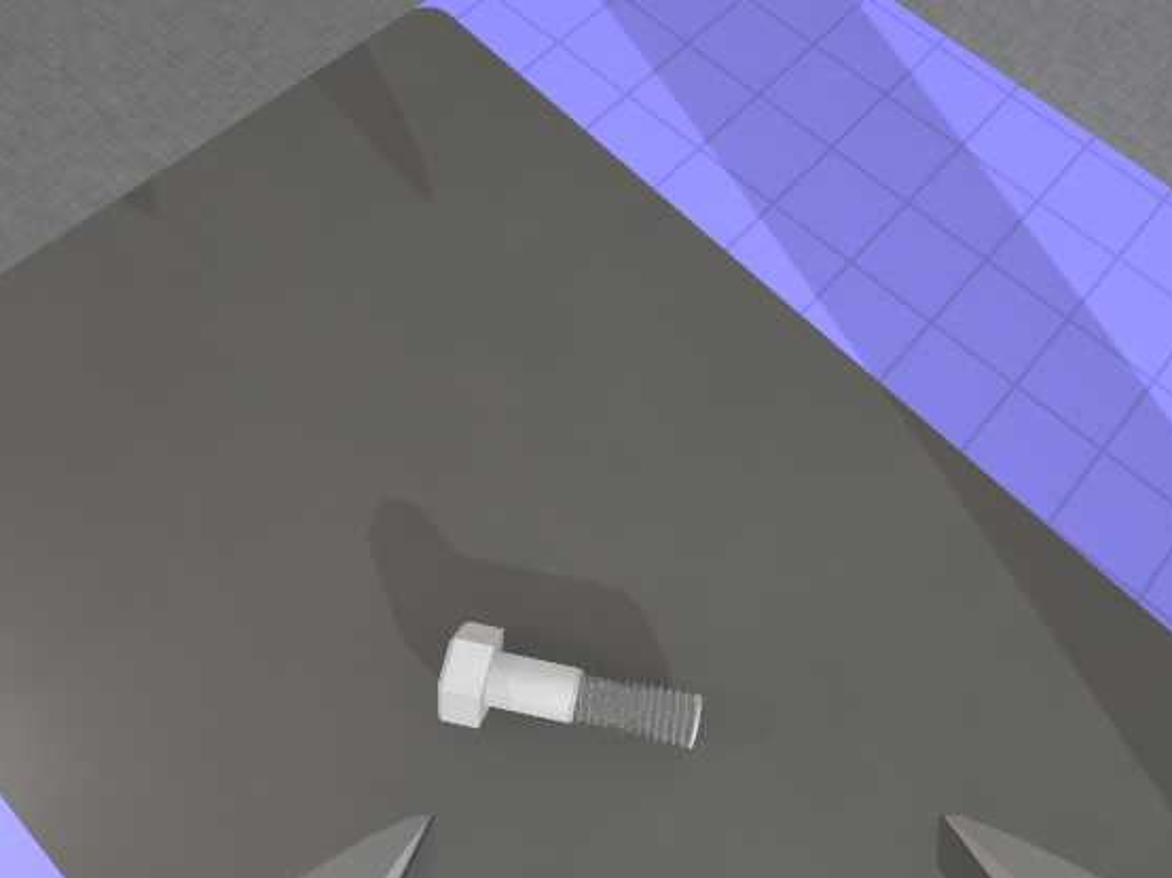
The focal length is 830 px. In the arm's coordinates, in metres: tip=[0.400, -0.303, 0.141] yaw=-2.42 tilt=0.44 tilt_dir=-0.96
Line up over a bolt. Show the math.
Bolt: at (553, 690)
Where the gripper would land: (646, 819)
Error right in the picture: about -0.028 m
Error up in the picture: about 0.034 m
Picture right, in the arm's axes = (cos(yaw), sin(yaw)) = (cos(-2.42), sin(-2.42)) = (-0.751, -0.661)
Picture up, in the arm's axes = (-sin(yaw), cos(yaw)) = (0.661, -0.751)
Move = error right * picture right + error up * picture up = -0.028 * (-0.751, -0.661) + 0.034 * (0.661, -0.751) = (0.044, -0.007) m
Goal = tip + move = (0.400, -0.303) + (0.044, -0.007) = (0.444, -0.310) m
Distance to move = sqrt(0.044^2 + (-0.007)^2) = 0.045 m
Already lined up (within 0.02 m)? 0.045 >= 0.02, so no
